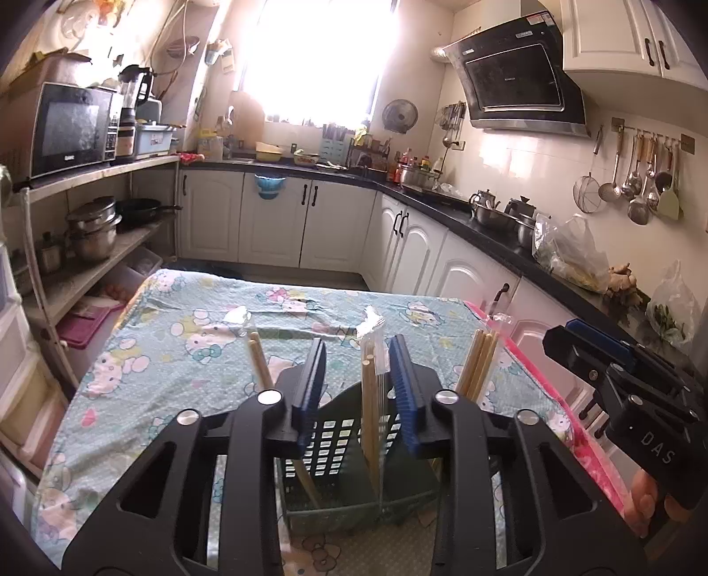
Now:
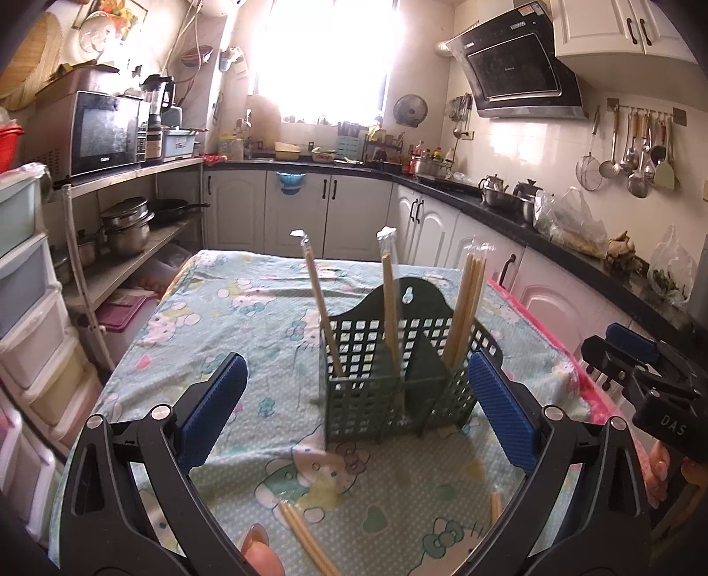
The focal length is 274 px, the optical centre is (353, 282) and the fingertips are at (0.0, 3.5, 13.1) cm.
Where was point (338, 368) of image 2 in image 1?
[301, 471]
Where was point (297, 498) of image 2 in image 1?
out of view
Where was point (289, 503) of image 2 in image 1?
out of view
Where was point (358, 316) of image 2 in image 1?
[326, 415]
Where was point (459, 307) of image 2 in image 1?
[461, 388]
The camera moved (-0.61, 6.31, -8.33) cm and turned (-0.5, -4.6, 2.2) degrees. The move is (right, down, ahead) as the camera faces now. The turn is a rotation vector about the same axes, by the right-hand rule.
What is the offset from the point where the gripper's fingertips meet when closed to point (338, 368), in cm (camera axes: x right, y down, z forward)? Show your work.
Same point in image 1: (301, 471)
Lens distortion: too large to triangulate
Depth ~ 26.0 cm
Right of the camera ~ -1.5 cm
Down from the camera ~ 8.5 cm
From the fingertips = (right, down, depth) - fingertips = (-1.5, 8.5, 26.0) - (0.0, 3.5, 13.1) = (-1.5, 5.0, 12.9) cm
Between the fingers? no
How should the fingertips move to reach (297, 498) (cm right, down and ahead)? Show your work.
Same point in image 1: out of view, so can't triangulate
Depth ~ 19.0 cm
Right of the camera ~ -5.2 cm
Down from the camera ~ 19.9 cm
From the fingertips = (right, down, depth) - fingertips = (-5.2, 19.9, 19.0) - (0.0, 3.5, 13.1) = (-5.2, 16.4, 5.9) cm
Between the fingers? no
